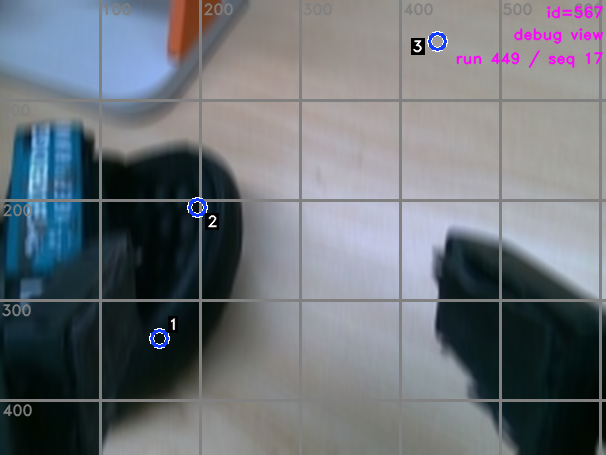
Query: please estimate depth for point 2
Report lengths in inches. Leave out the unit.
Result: 6.0
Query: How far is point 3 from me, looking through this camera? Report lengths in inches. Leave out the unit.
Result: 9.0
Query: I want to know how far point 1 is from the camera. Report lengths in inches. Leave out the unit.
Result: 5.5
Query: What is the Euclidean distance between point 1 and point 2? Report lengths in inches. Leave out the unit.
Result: 1.6
